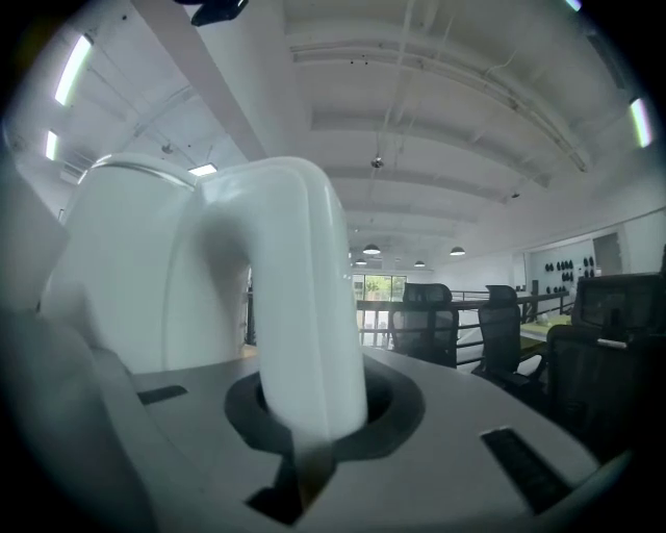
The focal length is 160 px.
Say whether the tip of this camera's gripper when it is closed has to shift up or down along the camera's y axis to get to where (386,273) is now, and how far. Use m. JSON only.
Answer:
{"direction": "down", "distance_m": 0.371}

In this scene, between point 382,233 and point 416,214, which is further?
point 382,233

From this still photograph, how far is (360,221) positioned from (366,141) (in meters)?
2.98

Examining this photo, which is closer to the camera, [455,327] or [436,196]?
[455,327]

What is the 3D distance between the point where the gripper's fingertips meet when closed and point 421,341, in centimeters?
104.3

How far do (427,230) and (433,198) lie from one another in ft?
5.77

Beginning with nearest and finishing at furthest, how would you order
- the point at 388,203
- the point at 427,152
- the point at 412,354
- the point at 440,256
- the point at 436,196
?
the point at 412,354 → the point at 427,152 → the point at 436,196 → the point at 388,203 → the point at 440,256

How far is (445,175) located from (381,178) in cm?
159.4

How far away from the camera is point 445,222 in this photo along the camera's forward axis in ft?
15.35

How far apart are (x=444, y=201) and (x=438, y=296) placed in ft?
14.30

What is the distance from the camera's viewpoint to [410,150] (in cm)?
248.8

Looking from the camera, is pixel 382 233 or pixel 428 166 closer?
pixel 428 166

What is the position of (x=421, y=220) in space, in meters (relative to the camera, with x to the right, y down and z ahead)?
(2.964, -1.433, 4.797)

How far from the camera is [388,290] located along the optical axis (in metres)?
5.79

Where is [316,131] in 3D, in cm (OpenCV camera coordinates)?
(-29.2, -217.5, 214.3)

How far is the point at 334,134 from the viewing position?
2.32m

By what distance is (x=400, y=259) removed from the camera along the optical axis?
5868 mm

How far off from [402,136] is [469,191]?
267.8cm

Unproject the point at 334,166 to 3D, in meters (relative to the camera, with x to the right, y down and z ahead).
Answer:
(0.002, -2.197, 3.229)

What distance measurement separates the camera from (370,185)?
3590 millimetres

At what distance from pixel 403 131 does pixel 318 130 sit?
1356 millimetres

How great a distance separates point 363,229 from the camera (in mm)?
5640

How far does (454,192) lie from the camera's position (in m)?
3.38

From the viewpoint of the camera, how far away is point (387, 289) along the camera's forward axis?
19.023 ft

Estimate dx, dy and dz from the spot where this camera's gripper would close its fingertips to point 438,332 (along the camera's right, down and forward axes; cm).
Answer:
(69.3, 41.0, 76.1)

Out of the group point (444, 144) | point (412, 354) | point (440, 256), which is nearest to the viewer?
point (412, 354)
